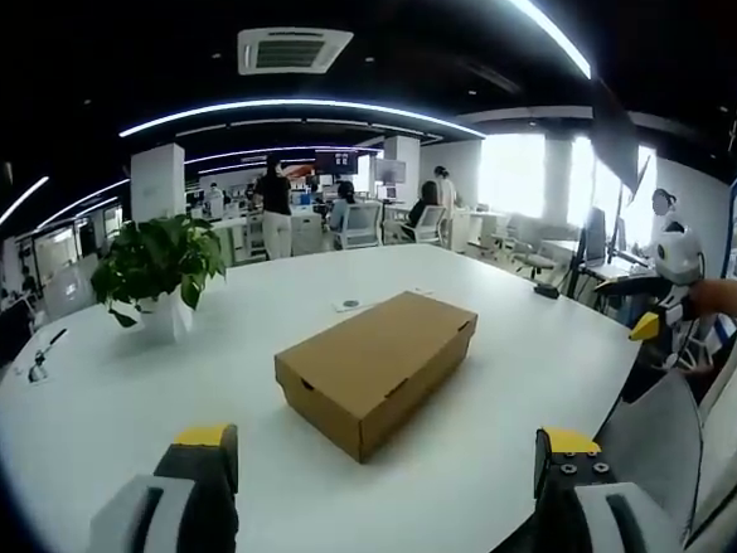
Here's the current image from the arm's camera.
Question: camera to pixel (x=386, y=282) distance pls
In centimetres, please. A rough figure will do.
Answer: 84

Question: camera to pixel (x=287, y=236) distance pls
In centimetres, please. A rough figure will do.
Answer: 285

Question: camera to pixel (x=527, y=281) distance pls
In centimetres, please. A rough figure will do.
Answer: 89

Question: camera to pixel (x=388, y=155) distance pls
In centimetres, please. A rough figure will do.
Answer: 586

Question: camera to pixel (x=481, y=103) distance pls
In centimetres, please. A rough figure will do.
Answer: 364

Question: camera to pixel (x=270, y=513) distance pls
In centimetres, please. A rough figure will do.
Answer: 18

